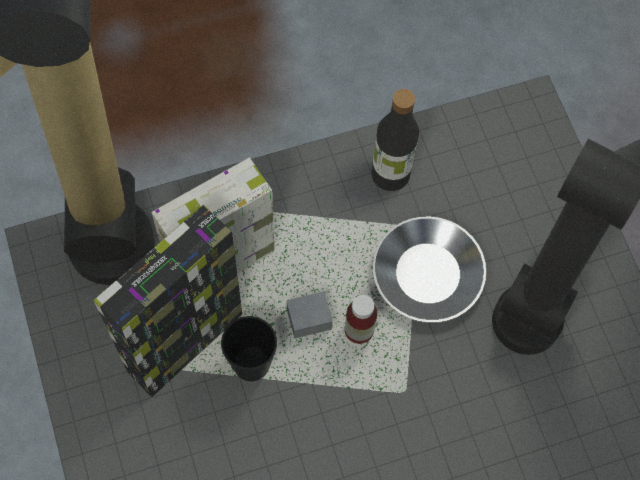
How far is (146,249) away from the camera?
1676 mm

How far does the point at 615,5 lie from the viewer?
2.849 metres

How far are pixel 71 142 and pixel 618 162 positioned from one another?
0.627 meters

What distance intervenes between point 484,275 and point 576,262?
259 mm

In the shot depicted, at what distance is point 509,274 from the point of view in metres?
1.710

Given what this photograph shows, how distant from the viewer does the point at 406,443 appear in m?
1.608

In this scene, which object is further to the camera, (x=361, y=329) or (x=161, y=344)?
(x=361, y=329)

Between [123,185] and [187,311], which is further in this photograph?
[123,185]

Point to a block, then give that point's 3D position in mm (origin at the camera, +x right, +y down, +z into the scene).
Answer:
[309,314], at (-15, 106, 1639)

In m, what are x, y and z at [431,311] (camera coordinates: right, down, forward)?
(0.162, 0.104, 1.671)

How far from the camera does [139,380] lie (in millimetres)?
1591

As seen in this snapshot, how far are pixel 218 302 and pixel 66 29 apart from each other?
0.549 meters

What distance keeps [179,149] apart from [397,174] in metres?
1.066

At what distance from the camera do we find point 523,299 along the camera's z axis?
5.128 feet

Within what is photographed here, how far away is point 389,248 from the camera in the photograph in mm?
1705

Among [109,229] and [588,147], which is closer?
[588,147]

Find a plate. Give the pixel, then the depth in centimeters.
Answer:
(429, 269), 170.5 centimeters

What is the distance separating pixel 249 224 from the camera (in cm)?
157.1

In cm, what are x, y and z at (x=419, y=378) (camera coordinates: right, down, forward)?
(14.2, 19.8, 164.5)
